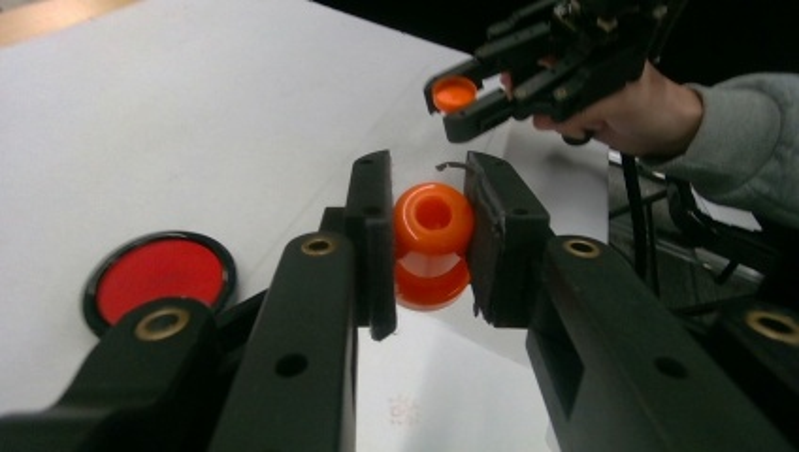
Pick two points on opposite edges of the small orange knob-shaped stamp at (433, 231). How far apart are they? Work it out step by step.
Physical size ≈ 3.0 cm
Endpoints: (433, 183), (433, 307)
Size in pixels = 307 - 183 = 124 px
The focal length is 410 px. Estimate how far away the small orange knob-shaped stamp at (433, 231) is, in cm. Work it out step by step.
Distance = focal length × physical size / size in pixels = 410 × 3.0 / 124 = 9.9 cm
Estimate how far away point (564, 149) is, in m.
0.370
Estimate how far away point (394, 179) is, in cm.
30.4
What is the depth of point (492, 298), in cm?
8.2
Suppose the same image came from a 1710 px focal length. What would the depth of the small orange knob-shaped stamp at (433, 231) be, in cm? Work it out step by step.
Distance = focal length × physical size / size in pixels = 1710 × 3.0 / 124 = 41.4 cm
